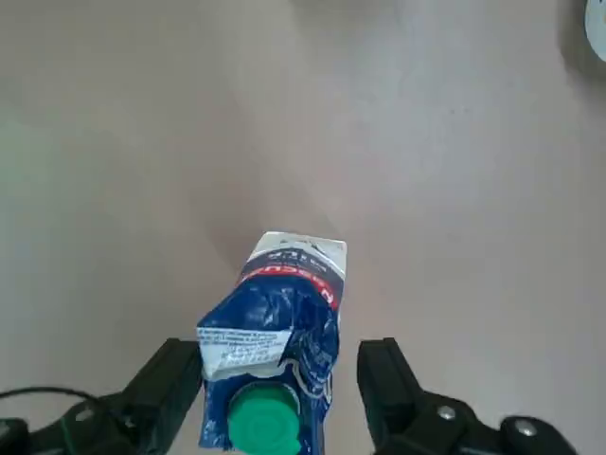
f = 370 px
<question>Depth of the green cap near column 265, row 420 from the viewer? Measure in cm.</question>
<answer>Around 14.6 centimetres.</answer>
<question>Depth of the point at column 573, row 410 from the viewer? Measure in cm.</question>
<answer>Around 34.9 centimetres.</answer>
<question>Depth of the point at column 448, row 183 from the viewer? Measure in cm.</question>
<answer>Around 32.2 centimetres.</answer>
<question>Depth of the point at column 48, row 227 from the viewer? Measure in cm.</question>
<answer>Around 34.5 centimetres.</answer>
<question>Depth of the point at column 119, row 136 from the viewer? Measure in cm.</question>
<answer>Around 32.9 centimetres.</answer>
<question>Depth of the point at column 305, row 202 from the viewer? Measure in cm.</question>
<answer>Around 33.0 centimetres.</answer>
